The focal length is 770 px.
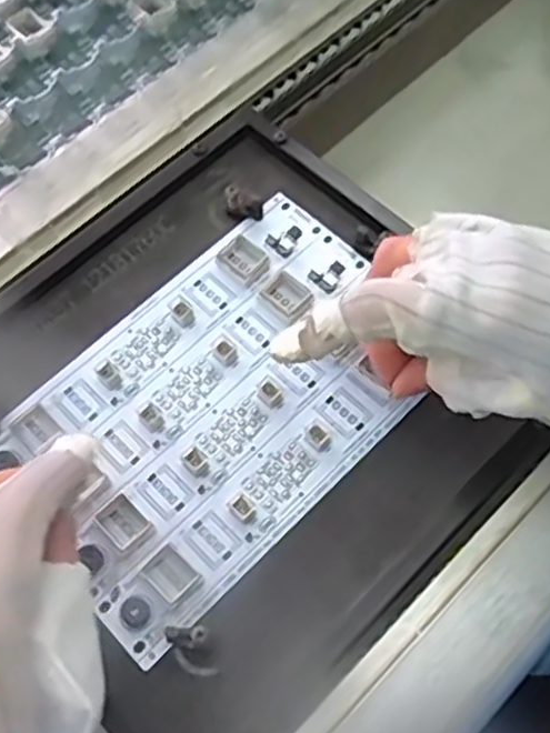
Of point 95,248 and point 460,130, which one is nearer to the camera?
point 95,248

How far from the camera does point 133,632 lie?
31.1 cm

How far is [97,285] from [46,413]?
0.241 feet

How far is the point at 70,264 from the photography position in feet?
1.270

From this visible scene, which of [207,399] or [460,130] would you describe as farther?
[460,130]

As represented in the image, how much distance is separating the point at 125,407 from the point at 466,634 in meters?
0.176

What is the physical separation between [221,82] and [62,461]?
10.11 inches

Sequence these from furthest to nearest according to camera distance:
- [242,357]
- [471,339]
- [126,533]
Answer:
[242,357] → [126,533] → [471,339]

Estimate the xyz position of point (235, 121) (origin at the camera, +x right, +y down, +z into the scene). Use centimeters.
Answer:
(-2.2, -13.2, 41.7)

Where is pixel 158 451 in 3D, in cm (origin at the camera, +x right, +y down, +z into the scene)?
(-5.4, 3.9, 34.7)

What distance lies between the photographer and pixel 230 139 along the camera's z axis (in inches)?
16.35

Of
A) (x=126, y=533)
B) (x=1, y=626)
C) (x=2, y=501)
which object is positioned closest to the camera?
(x=1, y=626)

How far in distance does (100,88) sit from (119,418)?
0.626 feet

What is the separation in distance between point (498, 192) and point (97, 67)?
32.1 cm

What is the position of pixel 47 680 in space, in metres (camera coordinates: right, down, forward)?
(-0.066, 0.091, 0.217)

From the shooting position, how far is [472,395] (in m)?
0.307

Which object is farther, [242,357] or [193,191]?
[193,191]

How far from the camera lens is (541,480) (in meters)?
0.342

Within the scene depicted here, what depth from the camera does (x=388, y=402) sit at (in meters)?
0.358

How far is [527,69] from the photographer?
1.983ft

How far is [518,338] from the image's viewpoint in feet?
0.896

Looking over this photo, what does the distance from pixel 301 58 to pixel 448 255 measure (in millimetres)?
212

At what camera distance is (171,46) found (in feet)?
1.419
